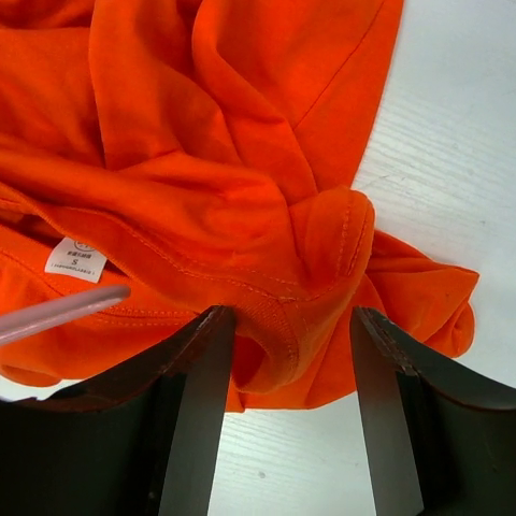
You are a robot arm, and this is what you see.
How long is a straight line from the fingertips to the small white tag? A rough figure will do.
11 cm away.
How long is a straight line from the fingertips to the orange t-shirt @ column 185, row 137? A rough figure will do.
10 cm away.
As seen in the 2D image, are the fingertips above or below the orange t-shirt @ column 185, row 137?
In the 2D image, the fingertips are below the orange t-shirt @ column 185, row 137.
